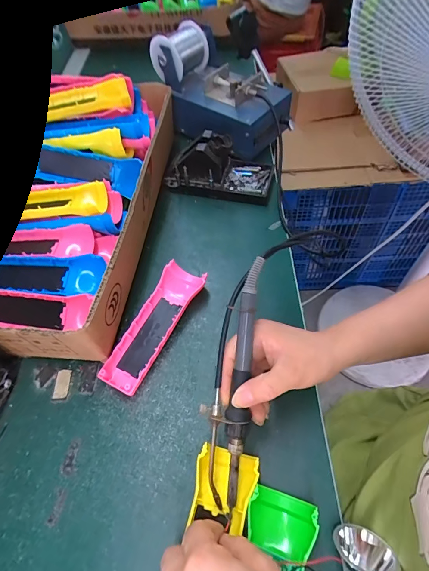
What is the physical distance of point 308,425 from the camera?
0.301m

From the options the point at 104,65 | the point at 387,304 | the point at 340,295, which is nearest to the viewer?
the point at 387,304

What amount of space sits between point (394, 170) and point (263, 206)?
1.539ft

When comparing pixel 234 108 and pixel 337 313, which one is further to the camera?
pixel 337 313

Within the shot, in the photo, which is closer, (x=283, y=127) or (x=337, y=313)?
(x=283, y=127)

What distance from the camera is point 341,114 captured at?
877 mm

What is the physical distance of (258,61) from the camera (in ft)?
1.719

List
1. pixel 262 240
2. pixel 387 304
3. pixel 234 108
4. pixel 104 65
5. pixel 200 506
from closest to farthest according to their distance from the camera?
pixel 200 506 < pixel 387 304 < pixel 262 240 < pixel 234 108 < pixel 104 65

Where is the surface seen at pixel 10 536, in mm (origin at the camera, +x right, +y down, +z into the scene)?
(-170, 210, 269)

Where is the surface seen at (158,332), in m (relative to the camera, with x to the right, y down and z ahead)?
(-0.063, 0.052, 0.358)

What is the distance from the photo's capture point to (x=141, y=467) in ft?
0.960

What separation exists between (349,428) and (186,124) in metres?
0.515

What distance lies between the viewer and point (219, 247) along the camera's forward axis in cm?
43.4

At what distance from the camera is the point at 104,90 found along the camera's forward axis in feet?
1.492

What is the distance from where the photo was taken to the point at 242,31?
19.32 inches

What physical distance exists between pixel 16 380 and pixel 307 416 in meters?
0.303

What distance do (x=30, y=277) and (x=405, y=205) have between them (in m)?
0.916

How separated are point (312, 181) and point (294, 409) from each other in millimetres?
587

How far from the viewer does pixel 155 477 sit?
28.7cm

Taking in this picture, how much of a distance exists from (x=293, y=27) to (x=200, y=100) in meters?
1.161

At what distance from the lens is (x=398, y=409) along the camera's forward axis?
36.3 cm

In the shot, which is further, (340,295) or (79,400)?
(340,295)

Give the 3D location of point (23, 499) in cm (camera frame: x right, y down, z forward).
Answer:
(-16.8, 18.9, 28.4)
